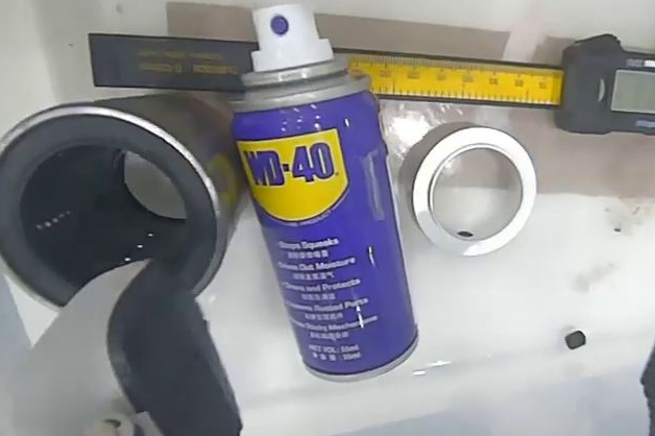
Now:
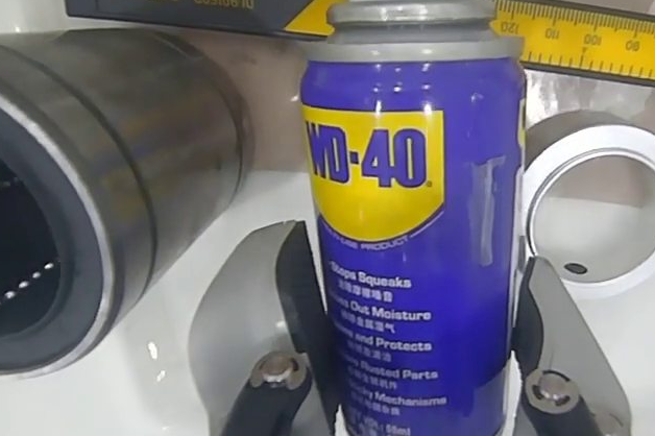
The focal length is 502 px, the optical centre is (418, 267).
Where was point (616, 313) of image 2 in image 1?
[511, 270]
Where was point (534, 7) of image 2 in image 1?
[426, 58]
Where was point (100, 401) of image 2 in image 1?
hidden
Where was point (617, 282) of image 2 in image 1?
[507, 243]
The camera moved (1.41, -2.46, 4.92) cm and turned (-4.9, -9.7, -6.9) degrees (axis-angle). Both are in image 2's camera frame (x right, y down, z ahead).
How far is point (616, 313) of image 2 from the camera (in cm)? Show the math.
Match in image 1: (511, 270)
Lens distortion: small
With the camera's turn undone = (511, 270) rotated by (4.9, 9.7, 6.9) degrees = (604, 243)
Parallax in y = 243 - 313 = -70 px
Pixels from centre = 243 - 267 = -24 px
Depth = (focal length · move down - pixels from centre · move ahead) / parallax = (502 · (-2.46) - (-24) · 4.92) / (-70) = (-1234.92 - (-118.08)) / (-70) = -1116.84 / (-70) = 16.0 cm
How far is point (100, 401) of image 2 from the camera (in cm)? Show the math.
Match in image 1: hidden, so can't triangulate
Depth ≈ 16.6 cm
